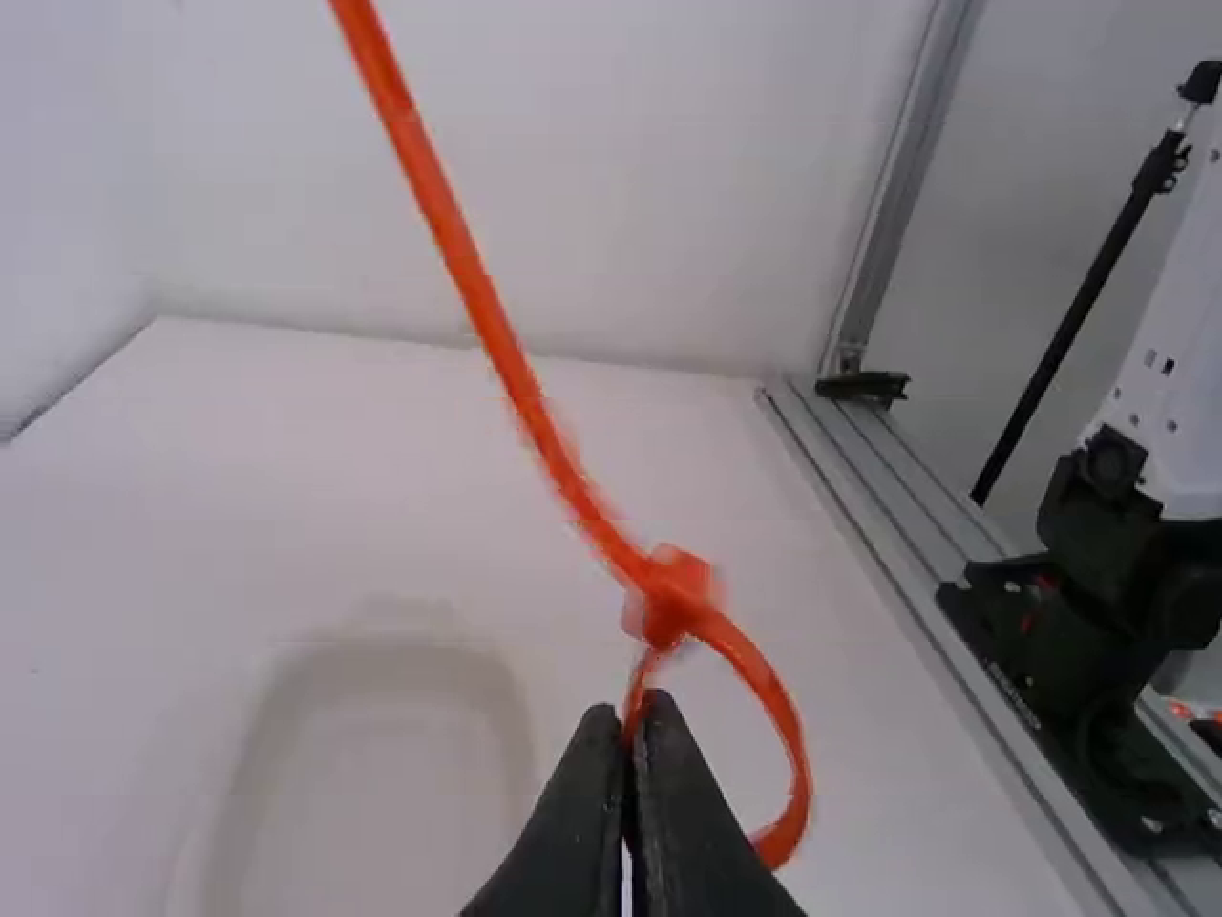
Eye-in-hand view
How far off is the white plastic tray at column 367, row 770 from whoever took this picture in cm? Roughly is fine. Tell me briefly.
Estimated at 37 centimeters.
